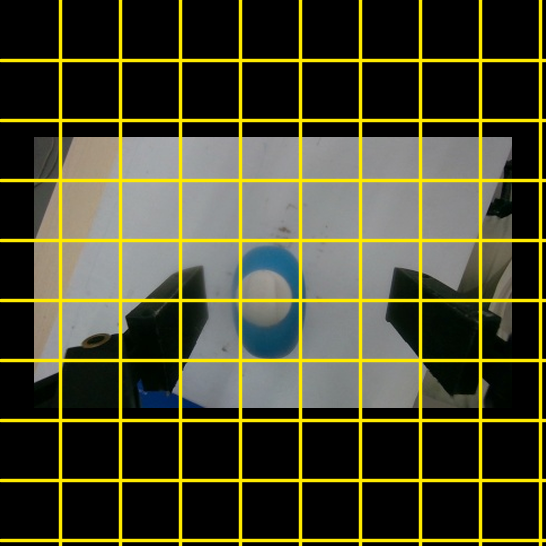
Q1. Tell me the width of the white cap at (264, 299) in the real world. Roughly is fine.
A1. 3 cm

